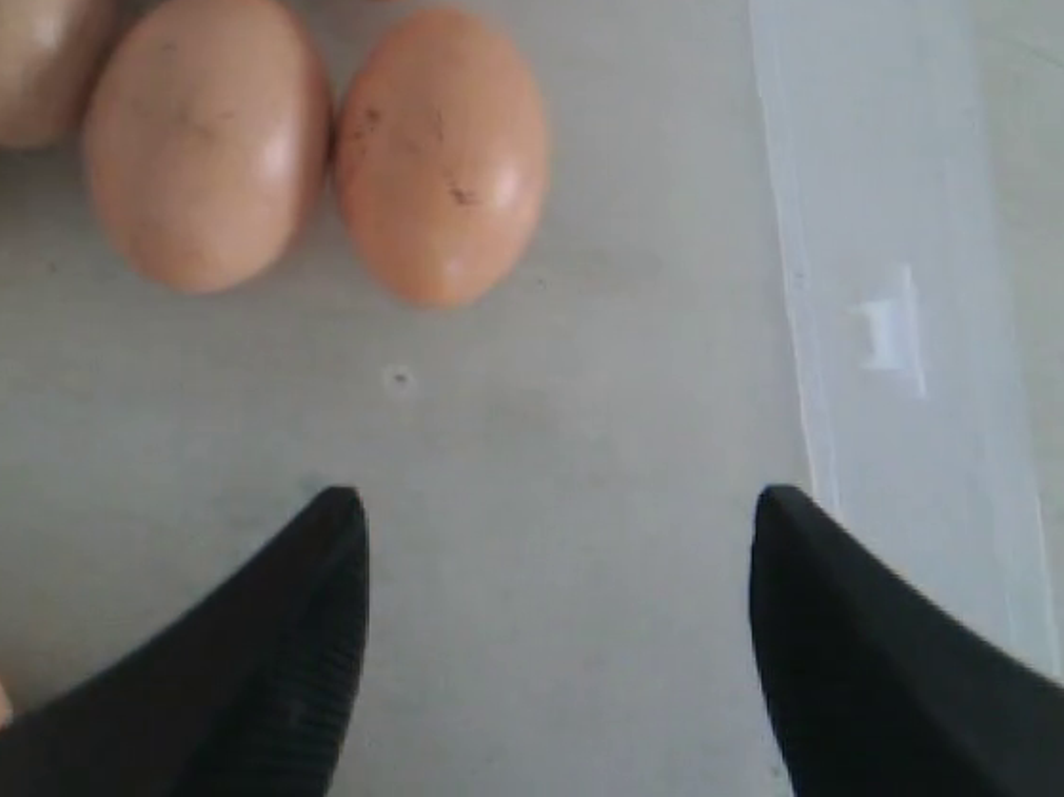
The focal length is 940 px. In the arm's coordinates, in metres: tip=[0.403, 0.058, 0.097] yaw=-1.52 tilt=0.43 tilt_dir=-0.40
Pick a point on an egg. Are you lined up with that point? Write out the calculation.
Egg: at (206, 130)
Where the gripper would land: (477, 448)
Offset right in the image ~ -0.054 m
Offset up in the image ~ 0.063 m
Image right, in the arm's axes = (cos(yaw), sin(yaw)) = (cos(-1.52), sin(-1.52)) = (0.051, -0.999)
Image up, in the arm's axes = (-sin(yaw), cos(yaw)) = (0.999, 0.051)
Move = offset right * image right + offset up * image up = -0.054 * (0.051, -0.999) + 0.063 * (0.999, 0.051) = (0.060, 0.057) m
Goal = tip + move = (0.403, 0.058) + (0.060, 0.057) = (0.463, 0.115) m
Length of the move = sqrt(0.060**2 + 0.057**2) = 0.083 m
Lined up (within 0.02 m)? 0.083 >= 0.02, so no
